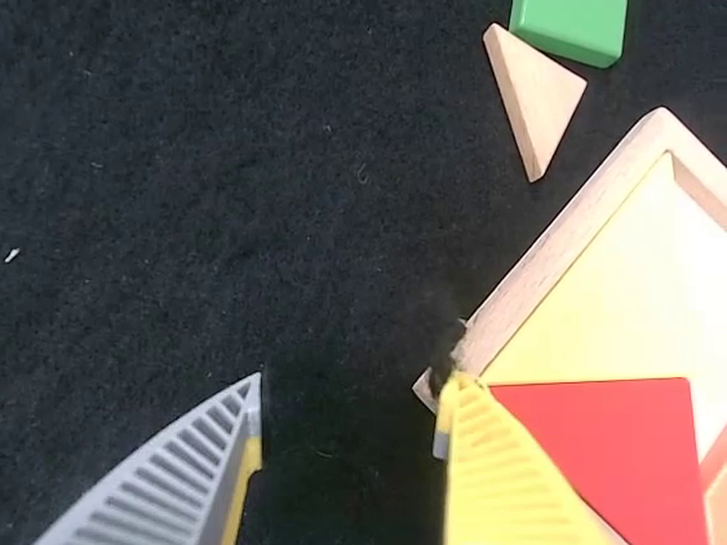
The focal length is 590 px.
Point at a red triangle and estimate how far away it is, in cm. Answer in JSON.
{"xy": [619, 438], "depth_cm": 16.7}
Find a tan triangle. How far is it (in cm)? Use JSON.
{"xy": [541, 93], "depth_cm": 17.8}
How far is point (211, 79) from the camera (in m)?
0.166
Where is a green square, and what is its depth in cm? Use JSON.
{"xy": [581, 31], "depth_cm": 18.2}
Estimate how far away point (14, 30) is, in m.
0.159
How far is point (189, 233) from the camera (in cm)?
15.9
